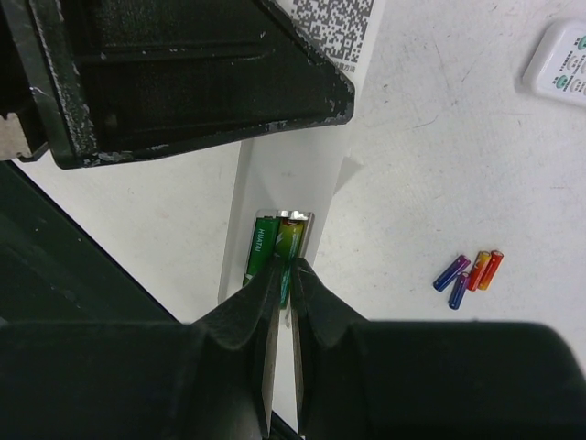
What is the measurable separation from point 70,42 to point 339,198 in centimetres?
25.2

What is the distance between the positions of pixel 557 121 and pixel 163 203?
1.077 feet

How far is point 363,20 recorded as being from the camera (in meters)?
0.113

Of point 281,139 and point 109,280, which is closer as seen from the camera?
point 281,139

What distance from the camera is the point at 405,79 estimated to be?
0.263 m

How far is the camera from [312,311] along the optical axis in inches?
3.46

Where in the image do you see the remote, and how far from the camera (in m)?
[286, 178], 0.130 m

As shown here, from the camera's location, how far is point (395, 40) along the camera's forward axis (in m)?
0.250

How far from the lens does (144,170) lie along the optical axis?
28.6cm

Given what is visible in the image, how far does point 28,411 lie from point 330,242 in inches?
12.18

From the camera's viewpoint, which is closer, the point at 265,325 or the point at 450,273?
the point at 265,325

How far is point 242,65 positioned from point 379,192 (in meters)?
0.230

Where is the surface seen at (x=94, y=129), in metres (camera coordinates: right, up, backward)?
(-0.045, 0.020, -0.082)

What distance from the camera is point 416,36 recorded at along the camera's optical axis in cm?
24.9

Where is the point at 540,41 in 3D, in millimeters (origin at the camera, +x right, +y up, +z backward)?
(179, 127, -256)

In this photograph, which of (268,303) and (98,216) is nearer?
(268,303)

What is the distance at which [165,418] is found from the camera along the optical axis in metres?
0.031

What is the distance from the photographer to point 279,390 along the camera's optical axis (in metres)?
0.438
